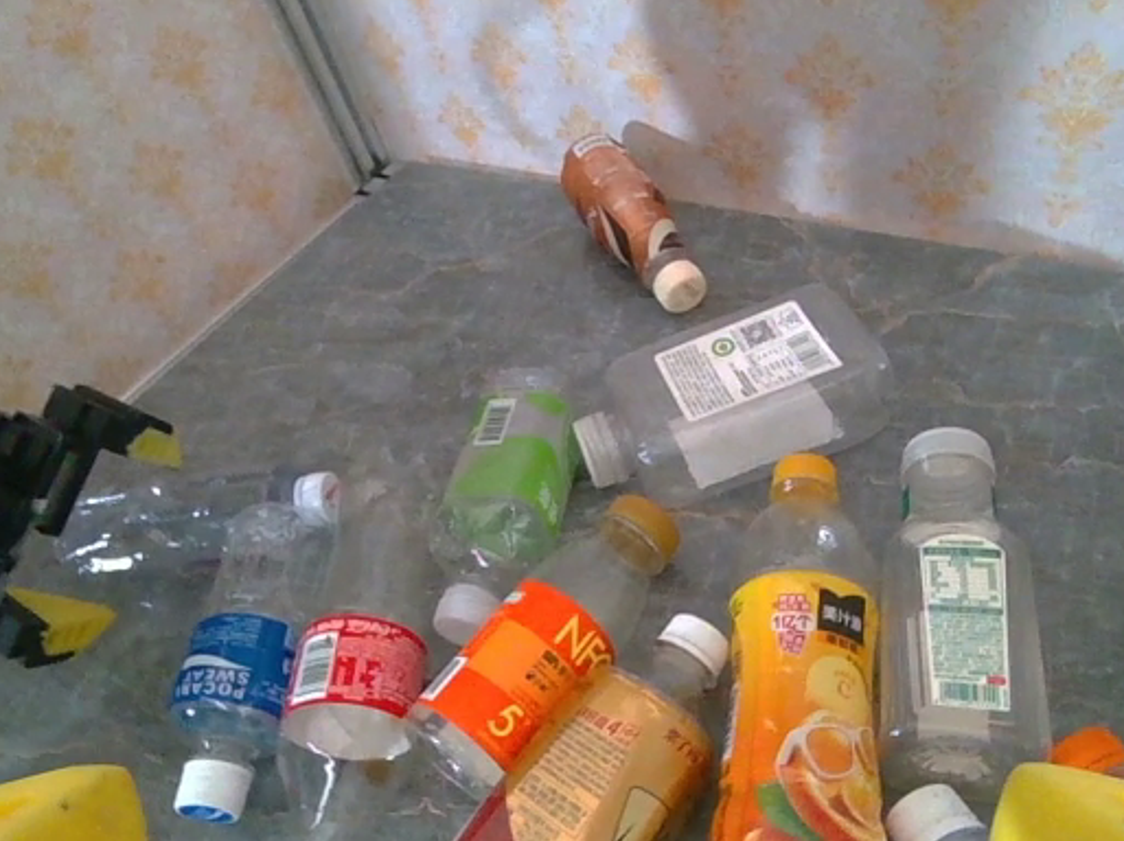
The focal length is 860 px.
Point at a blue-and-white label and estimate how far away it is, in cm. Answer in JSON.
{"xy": [237, 664], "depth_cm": 40.4}
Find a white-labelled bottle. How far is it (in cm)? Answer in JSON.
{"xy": [962, 715], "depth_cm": 30.5}
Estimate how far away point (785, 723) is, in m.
0.318
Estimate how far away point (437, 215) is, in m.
0.744
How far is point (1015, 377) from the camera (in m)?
0.467
